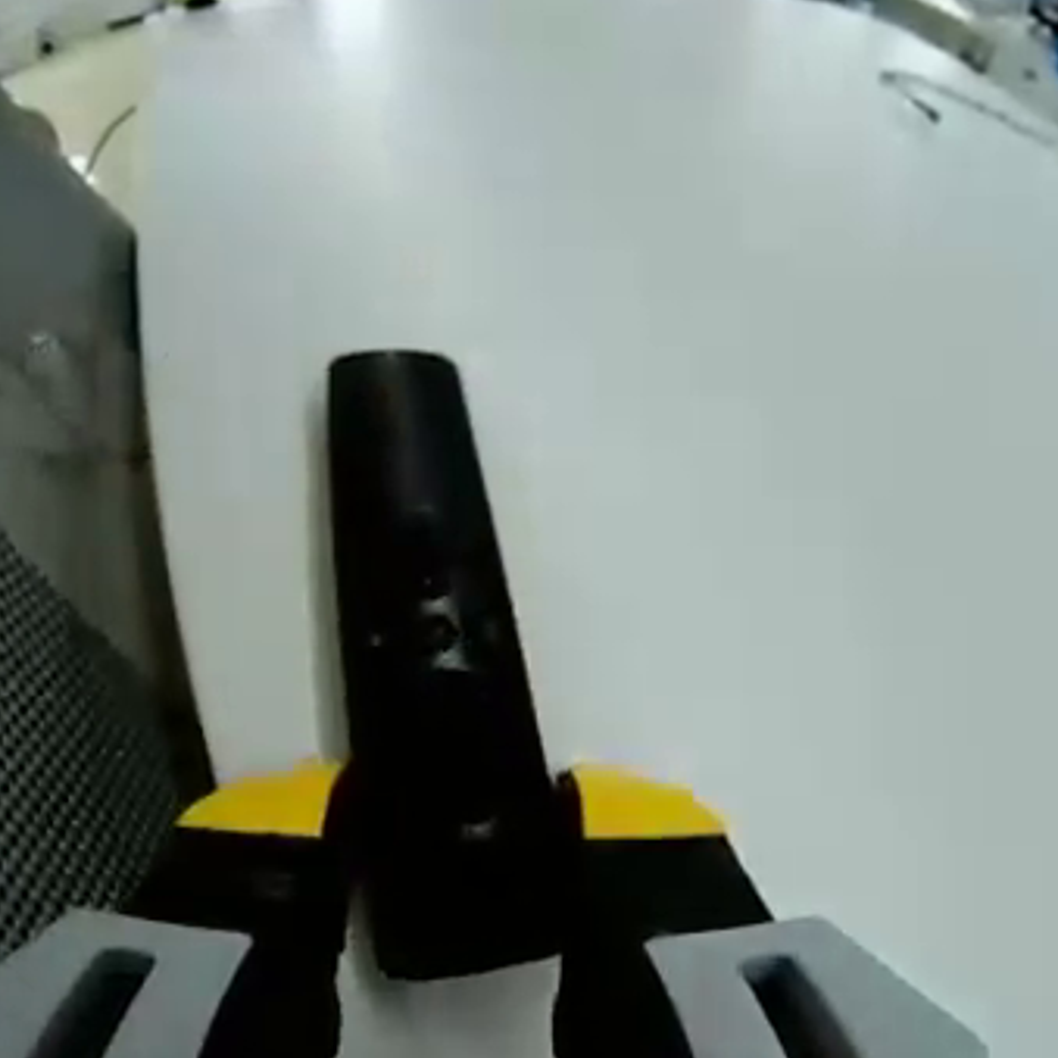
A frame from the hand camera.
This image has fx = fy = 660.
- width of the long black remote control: 3.3 centimetres
